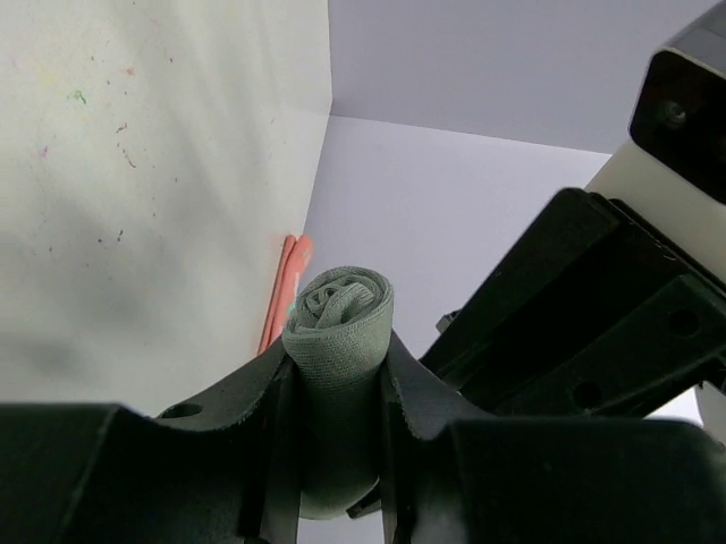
<question>Compare the depth of the spot at pixel (385, 119) and the grey sock at (338, 323); which is closer to the camera?</question>
<answer>That's the grey sock at (338, 323).</answer>
<question>Compare the depth of the spot at pixel (724, 147) and the spot at pixel (200, 495); which is closer to the camera?</question>
<answer>That's the spot at pixel (200, 495).</answer>
<question>Compare the depth of the spot at pixel (285, 147) and the spot at pixel (69, 45); which is closer to the camera?</question>
<answer>That's the spot at pixel (69, 45).</answer>
<question>Compare the depth of the spot at pixel (221, 186) and the spot at pixel (100, 330); which is closer to the camera?</question>
<answer>That's the spot at pixel (100, 330).</answer>
